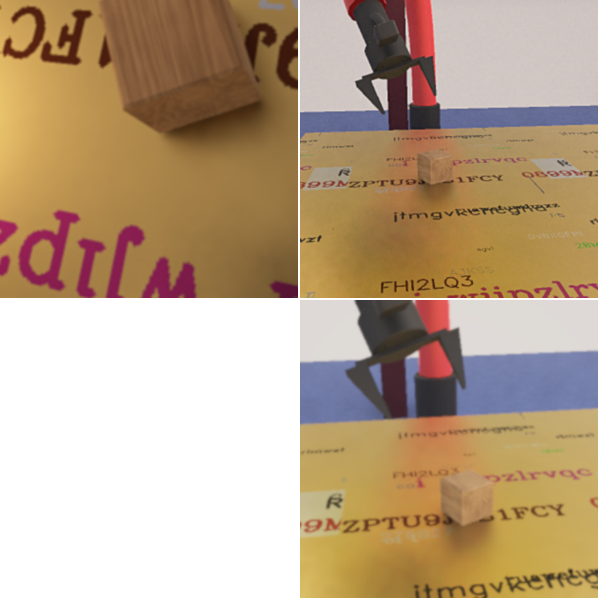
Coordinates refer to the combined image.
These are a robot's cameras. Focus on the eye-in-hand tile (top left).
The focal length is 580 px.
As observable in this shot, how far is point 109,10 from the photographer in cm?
18.4

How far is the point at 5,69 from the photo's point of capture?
24.0cm

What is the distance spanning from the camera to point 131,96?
0.177 m

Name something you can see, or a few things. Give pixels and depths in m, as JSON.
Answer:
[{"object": "block", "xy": [178, 49], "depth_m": 0.174}]

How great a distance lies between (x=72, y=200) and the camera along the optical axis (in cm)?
22.0

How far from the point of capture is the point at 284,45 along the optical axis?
20.4 cm

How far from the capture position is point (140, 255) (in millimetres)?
208
